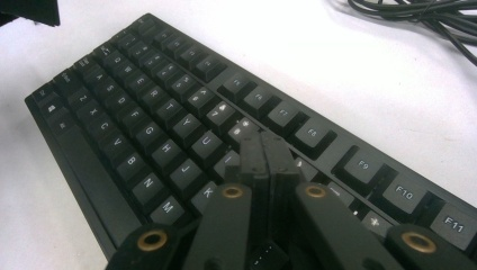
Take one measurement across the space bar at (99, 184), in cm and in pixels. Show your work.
Physical span: about 1.7 cm
Edge pixels: (85, 192), (111, 178)
Span in the image = sqrt((111 - 85)^2 + (192 - 178)^2) = 30 px
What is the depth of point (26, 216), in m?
0.154
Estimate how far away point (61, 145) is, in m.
0.157
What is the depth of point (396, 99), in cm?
15.3
